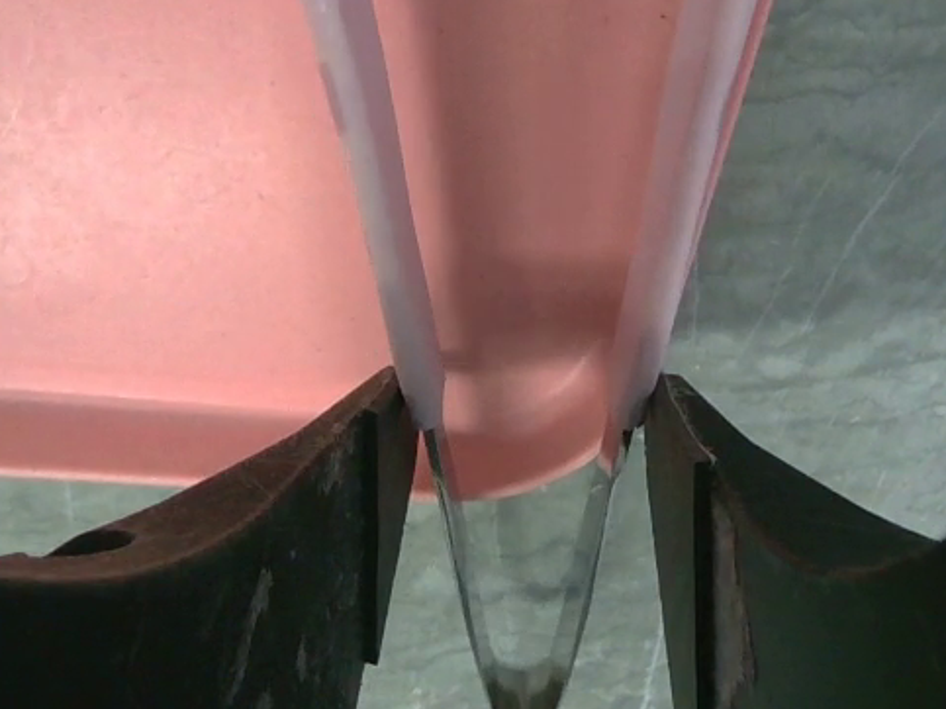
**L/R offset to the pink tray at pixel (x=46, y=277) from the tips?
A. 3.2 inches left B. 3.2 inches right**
A

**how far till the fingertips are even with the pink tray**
0.4 inches

